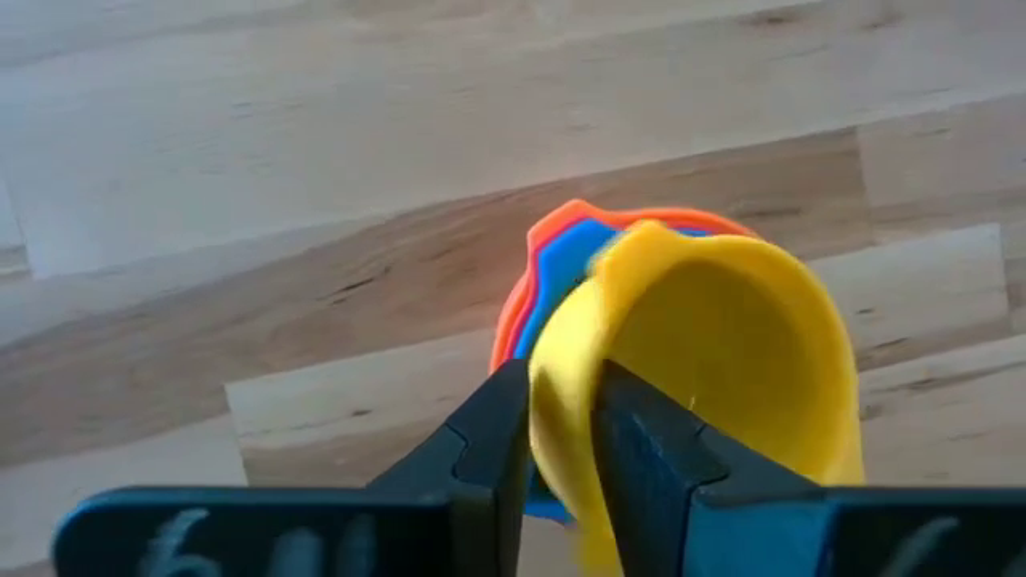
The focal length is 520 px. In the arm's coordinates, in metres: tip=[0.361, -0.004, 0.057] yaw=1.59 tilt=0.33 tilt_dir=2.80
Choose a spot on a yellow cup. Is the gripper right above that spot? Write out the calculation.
Yellow cup: at (707, 311)
Where the gripper would land: (564, 383)
Gap right in the picture ≈ 0.036 m
Gap up in the picture ≈ 0.013 m
Picture right, in the arm's axes = (cos(yaw), sin(yaw)) = (cos(1.59), sin(1.59)) = (-0.019, 1.000)
Picture up, in the arm's axes = (-sin(yaw), cos(yaw)) = (-1.000, -0.019)
Move = gap right · picture right + gap up · picture up = 0.036 · (-0.019, 1.000) + 0.013 · (-1.000, -0.019) = (-0.014, 0.036) m
New position = tip + move = (0.361, -0.004) + (-0.014, 0.036) = (0.347, 0.032) m
Distance to move = √((-0.014)² + 0.036²) = 0.039 m
Lined up (within 0.02 m)? 0.039 ≥ 0.02, so no
